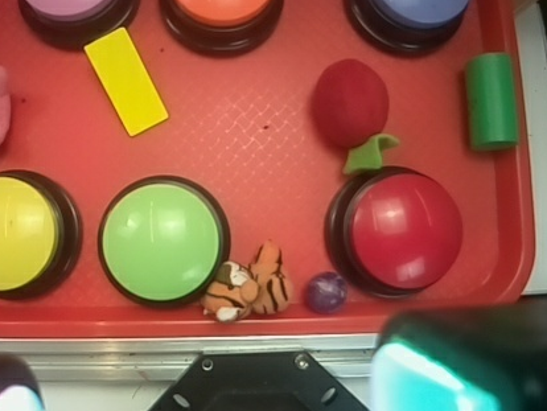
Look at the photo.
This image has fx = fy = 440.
- How far away does pixel [153, 13] sit from the point where this was shot? Reply in plain English.
- 31 centimeters from the camera.
- How much distance separates the camera from the red button at [399, 227]? Reply in plain English.
- Close to 28 centimeters.
- Guess how far pixel [286, 190] is from the lens. Reply in plain English.
- 31 centimeters or so.
- Give me the range from the camera to pixel [249, 103]. Reply in plain English.
- 31 centimeters from the camera.
